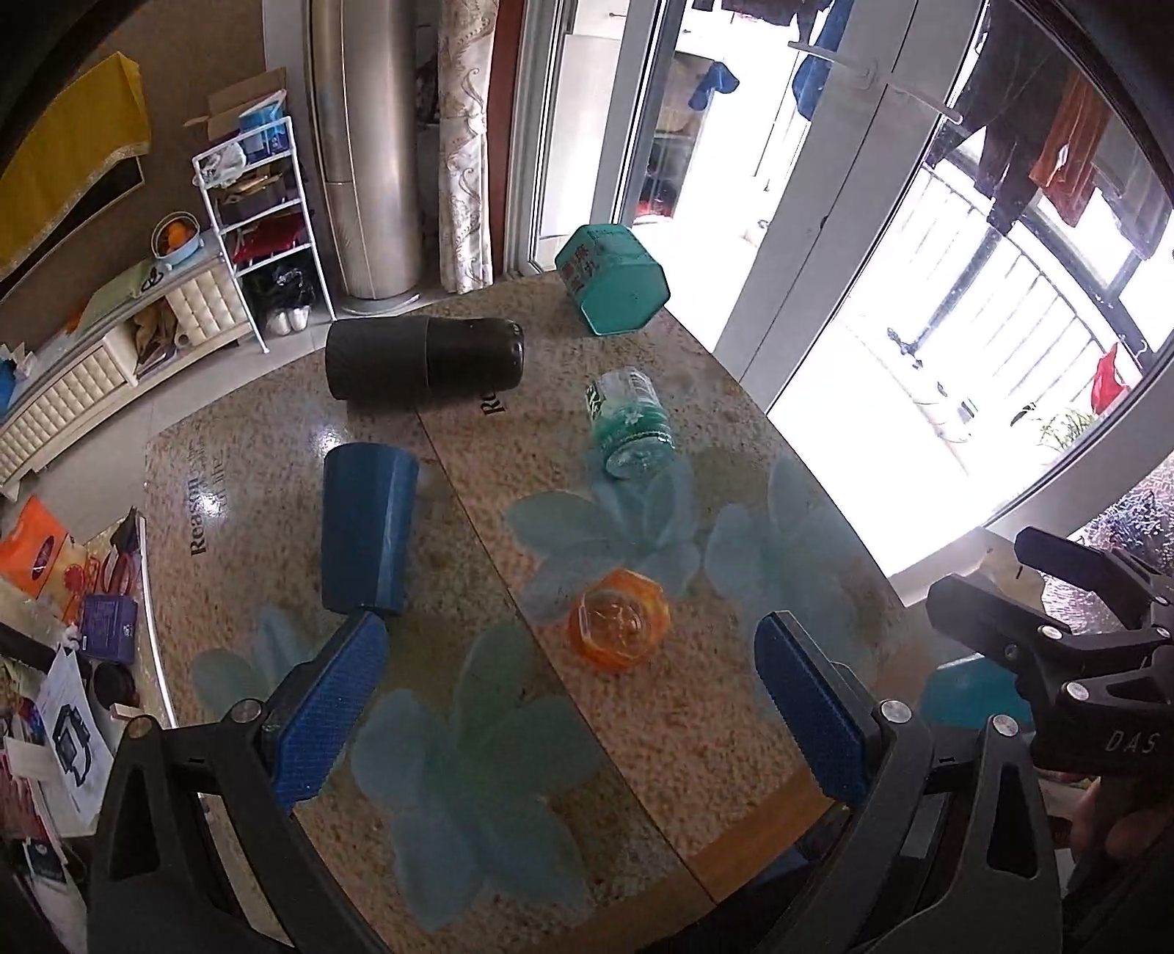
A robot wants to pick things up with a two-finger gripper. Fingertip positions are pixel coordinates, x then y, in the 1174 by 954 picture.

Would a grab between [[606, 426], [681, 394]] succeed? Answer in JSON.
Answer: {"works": false, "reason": "finger_hits_object"}

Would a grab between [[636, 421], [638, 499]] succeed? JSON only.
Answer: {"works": false, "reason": "finger_hits_object"}

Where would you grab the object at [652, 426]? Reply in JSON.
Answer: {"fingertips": [[576, 417], [671, 426]]}

